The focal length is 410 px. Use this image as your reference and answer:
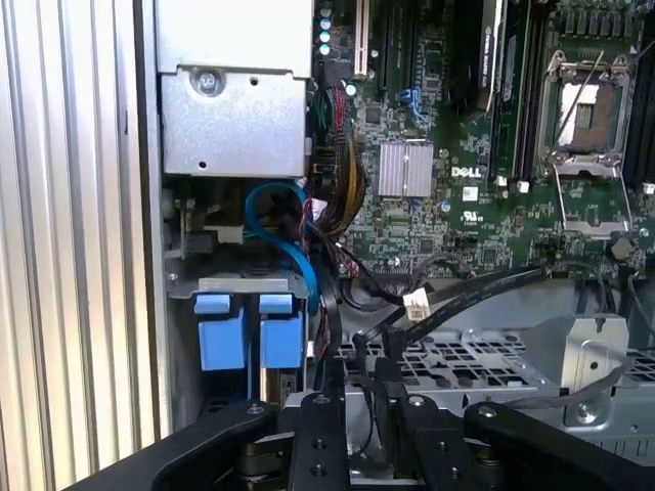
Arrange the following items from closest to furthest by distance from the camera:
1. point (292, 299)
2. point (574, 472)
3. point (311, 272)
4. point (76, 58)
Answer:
1. point (574, 472)
2. point (292, 299)
3. point (311, 272)
4. point (76, 58)

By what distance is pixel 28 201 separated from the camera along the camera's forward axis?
1.071 feet

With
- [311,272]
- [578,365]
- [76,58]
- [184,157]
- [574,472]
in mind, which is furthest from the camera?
[76,58]

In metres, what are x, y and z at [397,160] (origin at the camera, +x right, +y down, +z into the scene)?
(0.056, -0.073, 0.327)

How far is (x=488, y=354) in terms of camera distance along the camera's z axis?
0.349 metres

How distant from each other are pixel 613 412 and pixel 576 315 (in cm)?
8.3

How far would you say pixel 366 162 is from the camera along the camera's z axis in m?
0.330

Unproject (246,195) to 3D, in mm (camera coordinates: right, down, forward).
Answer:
(-54, -35, 265)

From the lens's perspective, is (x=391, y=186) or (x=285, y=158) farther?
(x=391, y=186)

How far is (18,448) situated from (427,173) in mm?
432

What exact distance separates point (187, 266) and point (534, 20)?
0.318 metres

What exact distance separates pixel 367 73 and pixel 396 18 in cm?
4.6

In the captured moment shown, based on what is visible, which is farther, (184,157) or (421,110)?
(421,110)

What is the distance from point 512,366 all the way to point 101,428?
1.190 feet

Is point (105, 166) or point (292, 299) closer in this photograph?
point (292, 299)

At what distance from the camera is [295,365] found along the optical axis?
0.211m

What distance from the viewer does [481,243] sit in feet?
1.159

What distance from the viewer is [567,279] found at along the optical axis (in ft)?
1.240

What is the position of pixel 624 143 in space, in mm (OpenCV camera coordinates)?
(258, -92, 347)

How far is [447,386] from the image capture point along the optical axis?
0.954 feet

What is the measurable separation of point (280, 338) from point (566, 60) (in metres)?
0.324

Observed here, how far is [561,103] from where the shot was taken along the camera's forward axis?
33.6cm

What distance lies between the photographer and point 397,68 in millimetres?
318
